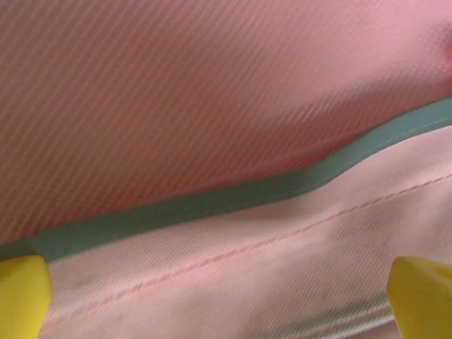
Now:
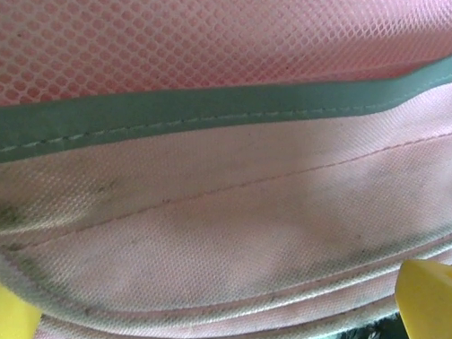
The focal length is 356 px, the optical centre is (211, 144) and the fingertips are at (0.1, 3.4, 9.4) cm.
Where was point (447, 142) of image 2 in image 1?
[412, 196]
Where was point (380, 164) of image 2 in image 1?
[340, 227]
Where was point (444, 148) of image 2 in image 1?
[408, 202]
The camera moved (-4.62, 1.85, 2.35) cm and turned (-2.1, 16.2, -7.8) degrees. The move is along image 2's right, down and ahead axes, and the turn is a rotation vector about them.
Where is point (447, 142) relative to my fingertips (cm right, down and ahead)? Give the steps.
Match in image 1: (412, 196)
Lens distortion: small
Without the rotation = (412, 196) rotated by (2.1, -16.2, 7.8) degrees = (288, 196)
Disparity in x = 288 - 447 = -159 px
Pixels from centre = 288 - 211 = 77 px
Depth = (focal length * move right - pixels from centre * move ahead) / disparity = (356 * (-4.62) - 77 * 2.35) / (-159) = (-1644.72 - 180.95) / (-159) = -1825.67 / (-159) = 11.5 cm
Right of the camera = (x - centre x) * depth / focal length = (447 - 211) * 11.5 / 356 = 7.6 cm
Down from the camera = (y - centre y) * depth / focal length = (142 - 144) * 11.5 / 356 = -0.1 cm
Offset = (right, down, depth) - fingertips = (7.6, -0.1, 11.5) - (0.1, 3.4, 9.4) = (7.5, -3.5, 2.1) cm
Between the fingers? no
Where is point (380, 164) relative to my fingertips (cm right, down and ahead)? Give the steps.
Match in image 1: (340, 227)
Lens distortion: small
Without the rotation = (340, 227) rotated by (2.1, -16.2, 7.8) degrees = (223, 218)
Disparity in x = 223 - 380 = -157 px
Pixels from centre = 223 - 211 = 12 px
Depth = (focal length * move right - pixels from centre * move ahead) / disparity = (356 * (-4.62) - 12 * 2.35) / (-157) = (-1644.72 - 28.2) / (-157) = -1672.92 / (-157) = 10.7 cm
Right of the camera = (x - centre x) * depth / focal length = (380 - 211) * 10.7 / 356 = 5.1 cm
Down from the camera = (y - centre y) * depth / focal length = (164 - 144) * 10.7 / 356 = 0.6 cm
Offset = (right, down, depth) - fingertips = (5.1, 0.6, 10.7) - (0.1, 3.4, 9.4) = (5.0, -2.8, 1.3) cm
Between the fingers? no
